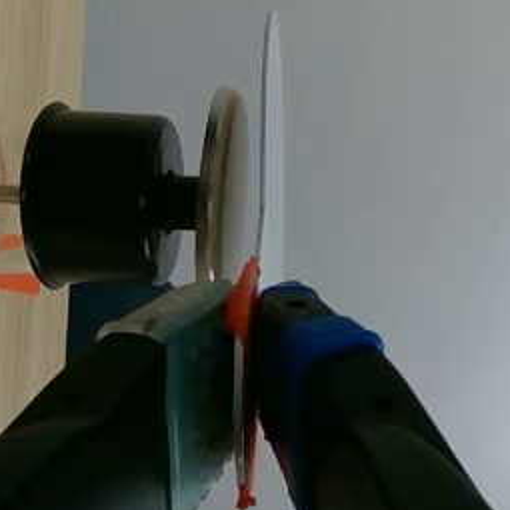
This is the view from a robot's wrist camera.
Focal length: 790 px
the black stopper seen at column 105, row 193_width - 3.3 centimetres
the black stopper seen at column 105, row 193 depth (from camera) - 14.9 centimetres
